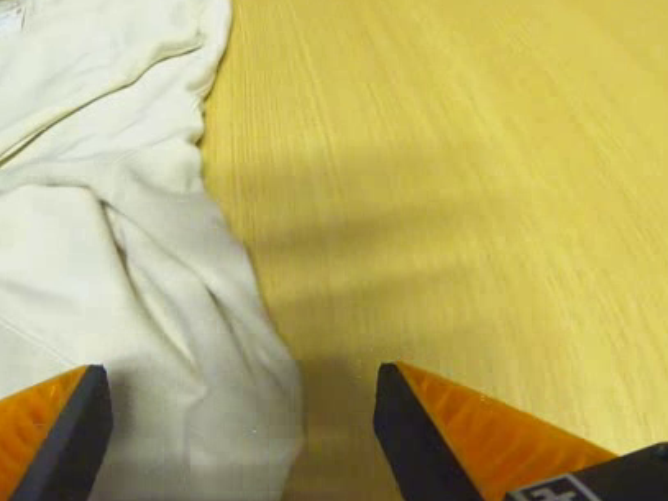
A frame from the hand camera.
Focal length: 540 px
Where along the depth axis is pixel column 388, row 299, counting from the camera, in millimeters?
228 mm
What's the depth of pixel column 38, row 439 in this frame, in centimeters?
10.5 cm
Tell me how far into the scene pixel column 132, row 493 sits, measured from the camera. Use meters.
0.171 m
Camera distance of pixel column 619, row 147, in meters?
0.254 m
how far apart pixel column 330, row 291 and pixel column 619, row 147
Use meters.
0.178 m
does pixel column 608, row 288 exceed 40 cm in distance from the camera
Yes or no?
no
